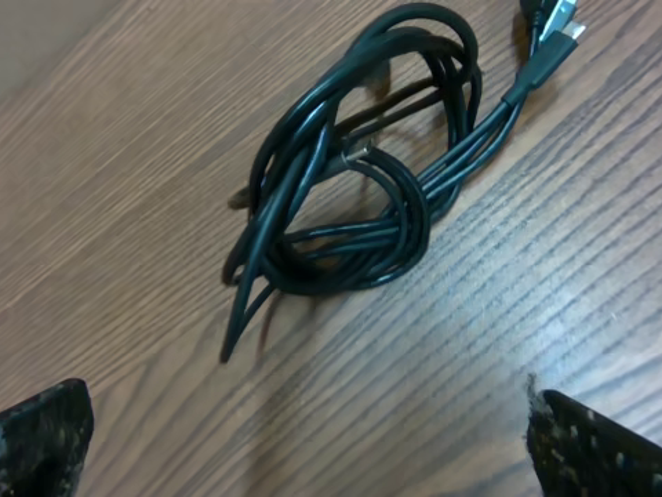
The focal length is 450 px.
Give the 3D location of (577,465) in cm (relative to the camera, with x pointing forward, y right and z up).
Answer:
(8.2, 4.4, -3.9)

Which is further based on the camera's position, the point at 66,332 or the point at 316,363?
the point at 66,332

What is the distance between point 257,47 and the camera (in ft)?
0.923

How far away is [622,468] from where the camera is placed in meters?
0.071

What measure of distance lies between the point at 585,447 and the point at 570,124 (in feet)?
0.582

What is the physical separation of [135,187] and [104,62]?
0.369ft

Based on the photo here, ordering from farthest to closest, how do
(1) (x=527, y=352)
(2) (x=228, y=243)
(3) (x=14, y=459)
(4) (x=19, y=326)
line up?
(4) (x=19, y=326)
(2) (x=228, y=243)
(1) (x=527, y=352)
(3) (x=14, y=459)

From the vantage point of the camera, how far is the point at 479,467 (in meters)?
0.188

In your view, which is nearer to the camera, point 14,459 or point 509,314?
point 14,459

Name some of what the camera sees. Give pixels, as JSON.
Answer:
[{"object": "cables", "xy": [356, 181]}]

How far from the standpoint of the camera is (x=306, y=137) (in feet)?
0.447

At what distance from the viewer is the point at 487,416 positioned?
19.2cm

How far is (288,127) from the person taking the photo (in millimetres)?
136

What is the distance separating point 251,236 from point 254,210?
1.1 cm

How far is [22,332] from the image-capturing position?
0.277m

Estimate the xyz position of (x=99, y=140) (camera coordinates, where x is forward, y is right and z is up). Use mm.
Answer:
(301, -158, 74)

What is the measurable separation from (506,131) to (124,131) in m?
0.238

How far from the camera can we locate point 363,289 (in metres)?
0.218
